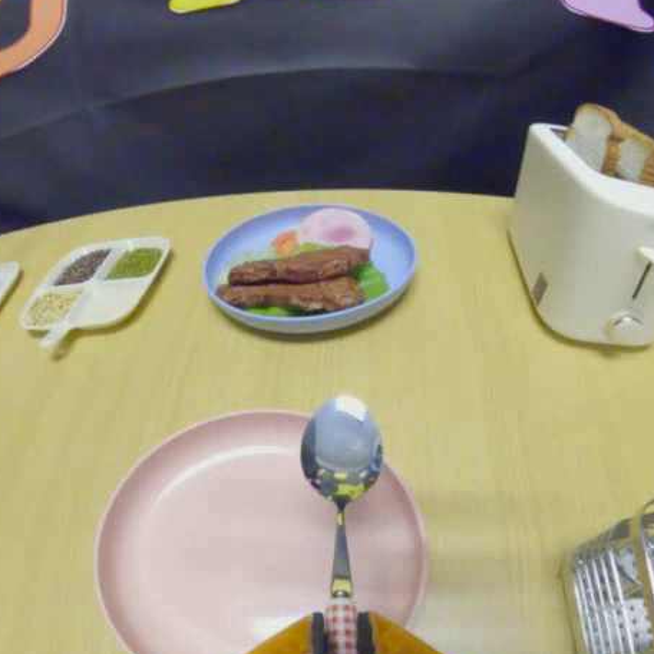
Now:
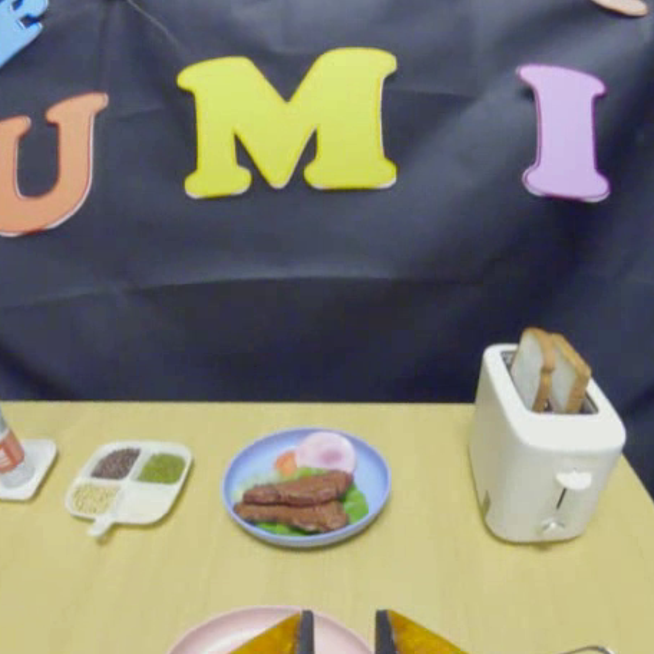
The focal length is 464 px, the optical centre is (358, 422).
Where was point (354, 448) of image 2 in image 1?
[371, 224]
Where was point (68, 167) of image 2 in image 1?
[39, 18]
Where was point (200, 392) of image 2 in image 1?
[189, 200]
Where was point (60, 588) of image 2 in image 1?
[7, 420]
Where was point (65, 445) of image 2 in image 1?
[29, 263]
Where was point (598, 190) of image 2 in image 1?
[645, 23]
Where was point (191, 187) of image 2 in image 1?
[176, 4]
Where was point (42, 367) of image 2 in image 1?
[13, 201]
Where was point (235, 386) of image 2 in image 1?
[230, 189]
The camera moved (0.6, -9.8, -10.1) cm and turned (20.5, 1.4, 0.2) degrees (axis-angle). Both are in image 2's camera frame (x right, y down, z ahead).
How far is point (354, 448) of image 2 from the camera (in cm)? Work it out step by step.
Match in image 1: (371, 224)
Lens distortion: too large to triangulate
Depth ≈ 59.8 cm
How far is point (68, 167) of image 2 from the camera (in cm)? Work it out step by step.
Match in image 1: (39, 18)
Lens distortion: too large to triangulate
Depth ≈ 54.0 cm
